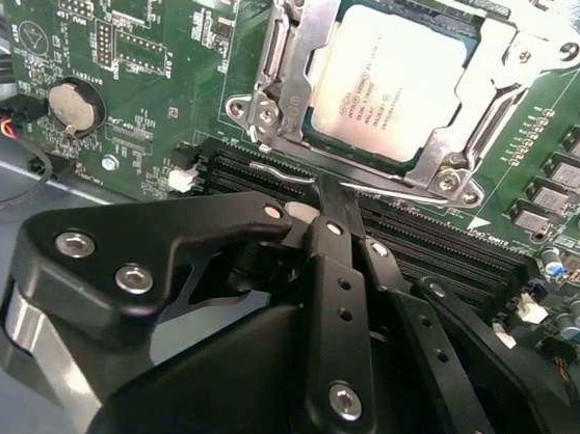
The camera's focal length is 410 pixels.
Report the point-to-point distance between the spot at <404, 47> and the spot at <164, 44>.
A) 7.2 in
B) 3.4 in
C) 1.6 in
B)
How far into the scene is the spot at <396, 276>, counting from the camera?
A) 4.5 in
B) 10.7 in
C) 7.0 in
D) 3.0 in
A)
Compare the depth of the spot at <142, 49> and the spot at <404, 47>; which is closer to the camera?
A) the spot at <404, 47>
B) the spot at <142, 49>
A)
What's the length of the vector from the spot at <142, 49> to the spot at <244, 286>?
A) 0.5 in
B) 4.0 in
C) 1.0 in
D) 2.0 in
B)
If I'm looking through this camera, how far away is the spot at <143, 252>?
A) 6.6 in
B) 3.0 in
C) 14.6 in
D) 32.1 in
B)
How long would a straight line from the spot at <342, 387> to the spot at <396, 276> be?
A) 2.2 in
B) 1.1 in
A)
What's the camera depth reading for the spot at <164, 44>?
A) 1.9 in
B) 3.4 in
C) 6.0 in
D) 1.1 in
C)
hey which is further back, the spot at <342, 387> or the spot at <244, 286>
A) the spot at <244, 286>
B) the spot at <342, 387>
A)
